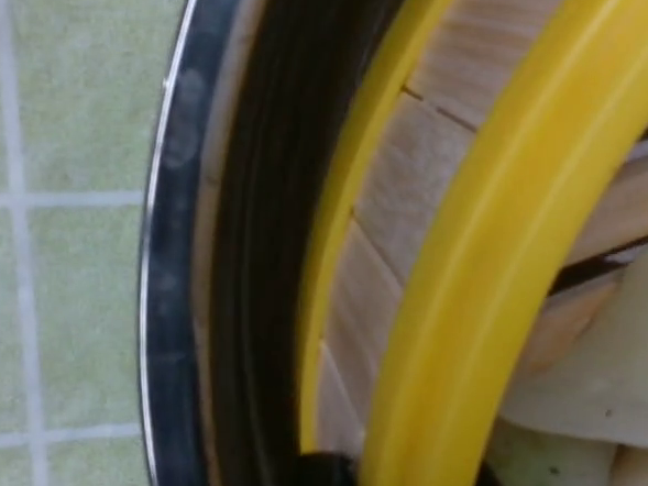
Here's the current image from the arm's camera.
Give me the depth of the spot at pixel column 256, row 375. (Unit: metres) 0.134m
Give me the depth of the spot at pixel column 435, row 460. (Unit: metres) 0.084m
Give me the depth of the spot at pixel column 545, row 475. (Unit: metres) 0.126m
Give me the depth of the spot at pixel column 20, row 174. (Unit: metres) 0.193m
Give me the depth of the spot at pixel column 342, row 485. (Unit: metres) 0.106m
